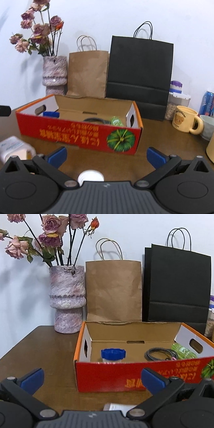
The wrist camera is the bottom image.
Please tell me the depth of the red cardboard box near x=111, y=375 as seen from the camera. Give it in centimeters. 24.8 cm from the camera.
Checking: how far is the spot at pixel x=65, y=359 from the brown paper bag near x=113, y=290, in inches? I get 11.7 in.
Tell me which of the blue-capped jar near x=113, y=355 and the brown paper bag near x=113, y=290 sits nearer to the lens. The blue-capped jar is closer to the camera.
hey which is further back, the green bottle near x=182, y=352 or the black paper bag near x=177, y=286 The farther one is the black paper bag.
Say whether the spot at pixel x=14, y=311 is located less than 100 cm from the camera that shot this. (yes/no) yes
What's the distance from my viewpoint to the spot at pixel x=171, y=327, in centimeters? 47.9 cm.
